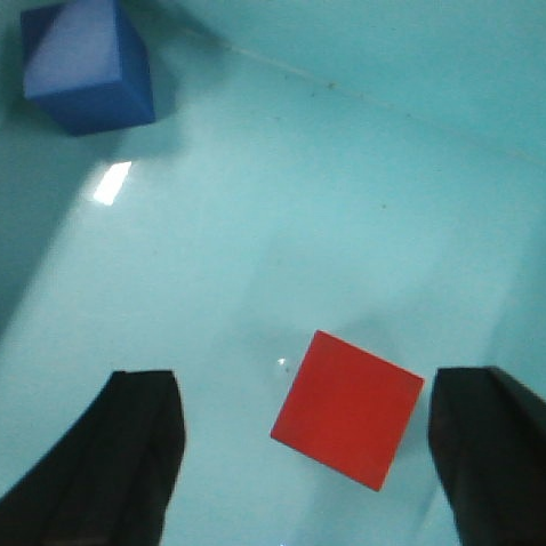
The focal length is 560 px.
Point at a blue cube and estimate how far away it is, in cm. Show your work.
Position in the image: (86, 63)
Edge pixels: (23, 74), (149, 59)
Span in the image = √((149 - 23)² + (74 - 59)²) = 127 px
True span ≈ 5.0 cm
Distance = focal length × true span / span in the image = 560 × 5.0 / 127 = 22.0 cm
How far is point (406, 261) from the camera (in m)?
0.216
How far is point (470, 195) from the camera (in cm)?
21.9
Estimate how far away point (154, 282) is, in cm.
22.1
